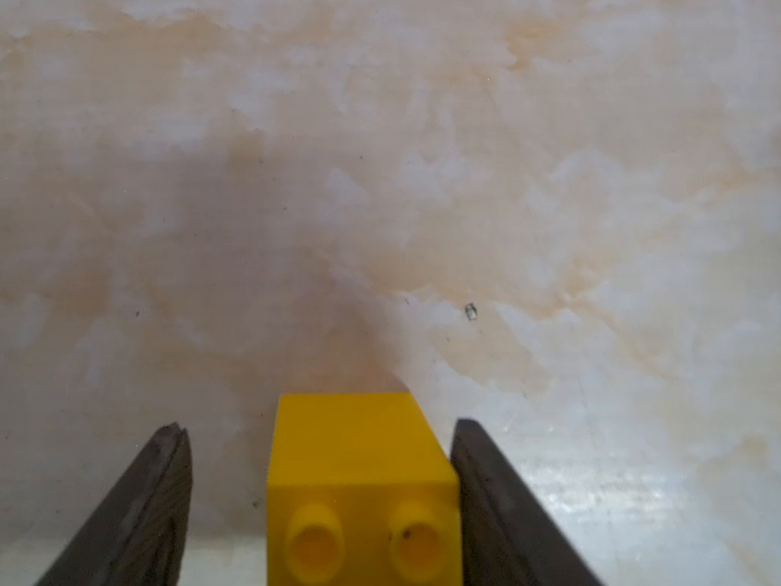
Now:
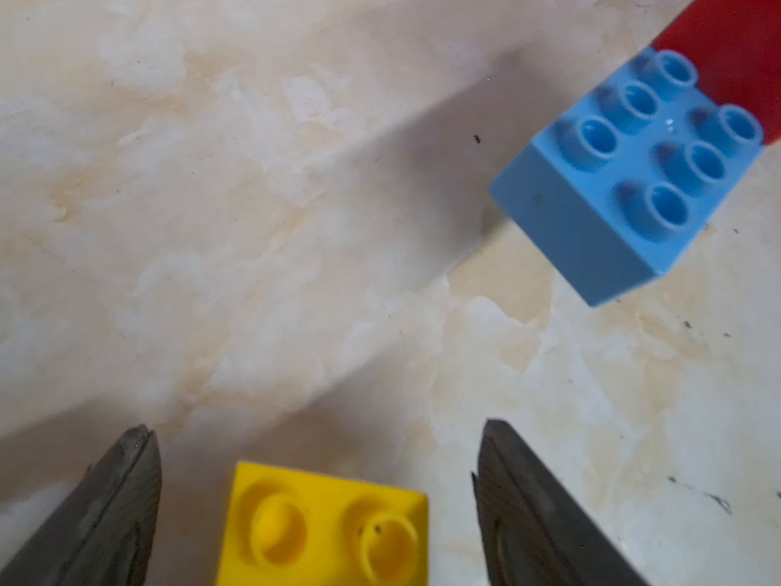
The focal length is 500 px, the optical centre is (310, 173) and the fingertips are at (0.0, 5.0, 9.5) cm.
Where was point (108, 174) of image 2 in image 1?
[566, 37]
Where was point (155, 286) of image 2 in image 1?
[571, 178]
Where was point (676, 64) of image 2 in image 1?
out of view
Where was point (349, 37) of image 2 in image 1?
out of view
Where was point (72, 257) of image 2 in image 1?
[508, 112]
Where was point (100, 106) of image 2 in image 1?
out of view
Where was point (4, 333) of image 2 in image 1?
[436, 155]
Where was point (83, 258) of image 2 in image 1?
[518, 118]
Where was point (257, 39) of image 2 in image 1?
out of view
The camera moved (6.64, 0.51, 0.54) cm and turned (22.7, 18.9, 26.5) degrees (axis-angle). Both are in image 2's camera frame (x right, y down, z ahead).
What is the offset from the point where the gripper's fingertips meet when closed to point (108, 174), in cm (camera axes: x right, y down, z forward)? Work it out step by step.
Match in image 1: (566, 37)
Lens distortion: small
Without the rotation = (566, 37) rotated by (-22.7, -18.9, -26.5) degrees = (346, 186)
Shift in x = 346 - 108 = 238 px
Pixels from centre = 346 - 310 = 36 px
Depth = (focal length * move right - pixels from centre * move ahead) / shift = (500 * 6.64 - 36 * 0.54) / 238 = (3320 - 19.44) / 238 = 3300.56 / 238 = 13.9 cm
Right of the camera = (x - centre x) * depth / focal length = (108 - 310) * 13.9 / 500 = -5.6 cm
Down from the camera = (y - centre y) * depth / focal length = (174 - 173) * 13.9 / 500 = 0.0 cm
Offset = (right, down, depth) - fingertips = (-5.6, 0.0, 13.9) - (0.0, 5.0, 9.5) = (-5.6, -5.0, 4.4) cm
Between the fingers? no
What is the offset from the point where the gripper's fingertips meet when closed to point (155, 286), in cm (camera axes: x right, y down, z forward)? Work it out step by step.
Match in image 1: (571, 178)
Lens distortion: small
Without the rotation = (571, 178) rotated by (-22.7, -18.9, -26.5) degrees = (417, 293)
Shift in x = 417 - 155 = 262 px
Pixels from centre = 417 - 310 = 107 px
Depth = (focal length * move right - pixels from centre * move ahead) / shift = (500 * 6.64 - 107 * 0.54) / 262 = (3320 - 57.78) / 262 = 3262.22 / 262 = 12.5 cm
Right of the camera: about -3.9 cm
Down from the camera: about 2.6 cm
Offset = (right, down, depth) - fingertips = (-3.9, 2.6, 12.5) - (0.0, 5.0, 9.5) = (-3.9, -2.4, 3.0) cm
Between the fingers? no
